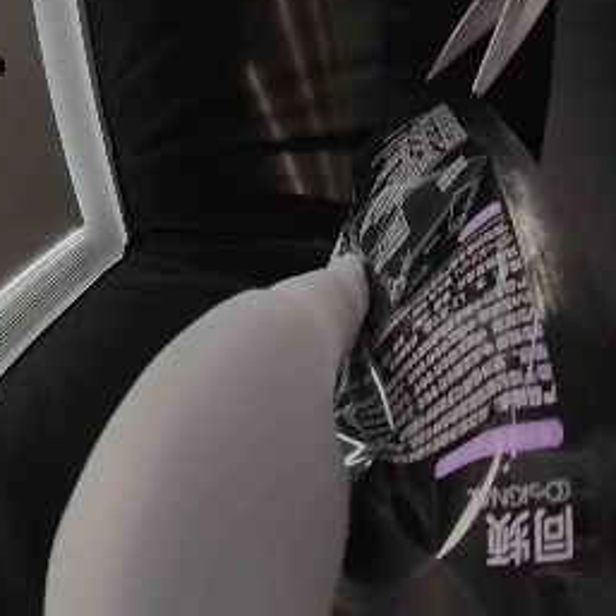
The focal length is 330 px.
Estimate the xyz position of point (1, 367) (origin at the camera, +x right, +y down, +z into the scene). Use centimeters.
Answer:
(-117.4, 15.6, 88.2)

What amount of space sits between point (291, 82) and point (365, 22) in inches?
11.36

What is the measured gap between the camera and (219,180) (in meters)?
1.25

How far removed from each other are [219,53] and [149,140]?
44.4cm

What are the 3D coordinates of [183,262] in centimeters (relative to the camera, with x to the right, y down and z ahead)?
(-55.4, -17.1, 137.5)

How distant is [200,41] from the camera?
0.98 m

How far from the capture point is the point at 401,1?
791 mm

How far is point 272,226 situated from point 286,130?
32.0 centimetres

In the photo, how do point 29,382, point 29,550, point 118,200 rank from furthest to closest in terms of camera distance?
1. point 118,200
2. point 29,382
3. point 29,550

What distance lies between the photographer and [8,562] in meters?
0.45

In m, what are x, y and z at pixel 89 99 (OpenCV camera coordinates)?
(-0.904, -0.741, 1.092)

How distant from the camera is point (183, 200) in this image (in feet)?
4.35

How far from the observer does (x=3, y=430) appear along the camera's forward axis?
2.375 ft

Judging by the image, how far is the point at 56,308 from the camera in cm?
112.9

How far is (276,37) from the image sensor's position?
3.073 ft

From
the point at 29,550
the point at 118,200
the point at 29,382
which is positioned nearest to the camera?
the point at 29,550

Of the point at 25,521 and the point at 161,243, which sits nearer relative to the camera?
the point at 25,521

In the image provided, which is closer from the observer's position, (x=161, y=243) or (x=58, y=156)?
(x=58, y=156)

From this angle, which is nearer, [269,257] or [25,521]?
[25,521]

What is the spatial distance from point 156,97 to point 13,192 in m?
0.64

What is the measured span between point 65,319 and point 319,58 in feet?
4.20

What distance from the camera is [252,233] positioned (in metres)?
1.32

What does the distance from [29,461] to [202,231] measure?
100.5 cm
